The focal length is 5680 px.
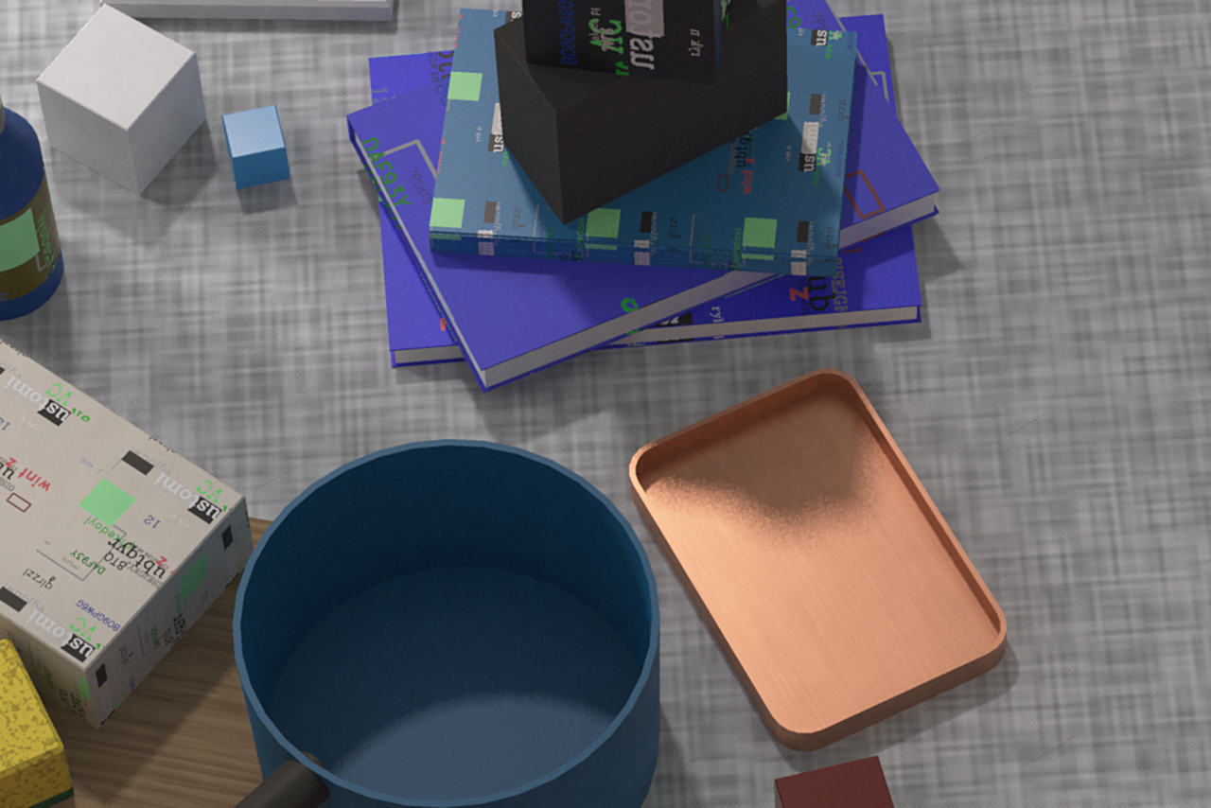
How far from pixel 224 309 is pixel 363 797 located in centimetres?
31.7

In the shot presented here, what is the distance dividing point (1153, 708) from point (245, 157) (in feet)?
1.53

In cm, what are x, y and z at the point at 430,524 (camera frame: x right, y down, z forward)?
(-7.2, 5.0, 234.7)

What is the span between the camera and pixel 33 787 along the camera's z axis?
7.562 feet

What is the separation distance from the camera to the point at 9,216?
239.6cm

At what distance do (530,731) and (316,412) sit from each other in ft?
0.61

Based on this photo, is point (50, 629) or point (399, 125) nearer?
point (50, 629)

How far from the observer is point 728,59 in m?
2.39

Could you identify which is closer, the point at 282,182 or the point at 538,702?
the point at 538,702

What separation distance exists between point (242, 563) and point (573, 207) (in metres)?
0.21

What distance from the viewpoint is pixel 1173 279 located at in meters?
2.45

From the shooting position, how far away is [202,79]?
252.2cm

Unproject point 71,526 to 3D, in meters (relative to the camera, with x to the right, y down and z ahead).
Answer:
(-0.220, 0.050, 2.339)

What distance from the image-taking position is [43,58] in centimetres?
253.2

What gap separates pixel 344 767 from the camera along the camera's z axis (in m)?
2.33

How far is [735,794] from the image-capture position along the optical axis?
2318mm
